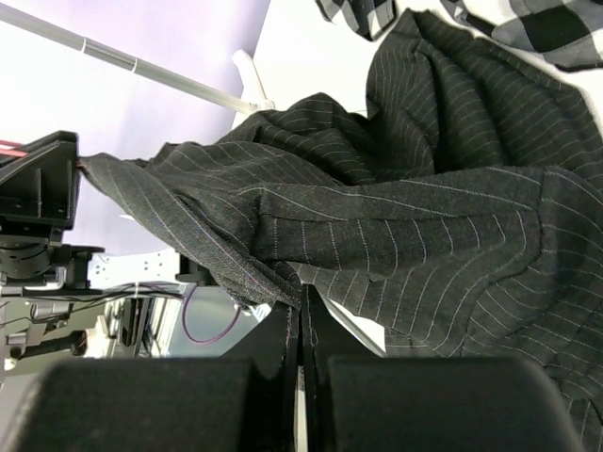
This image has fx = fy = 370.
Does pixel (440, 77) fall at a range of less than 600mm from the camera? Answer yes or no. yes
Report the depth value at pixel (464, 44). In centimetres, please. 40.9cm, roughly.
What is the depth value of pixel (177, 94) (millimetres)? Somewhere near 781mm.
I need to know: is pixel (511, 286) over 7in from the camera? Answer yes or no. yes
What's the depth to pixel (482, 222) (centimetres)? 24.0cm.
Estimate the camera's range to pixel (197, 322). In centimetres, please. Approximately 87.7cm.
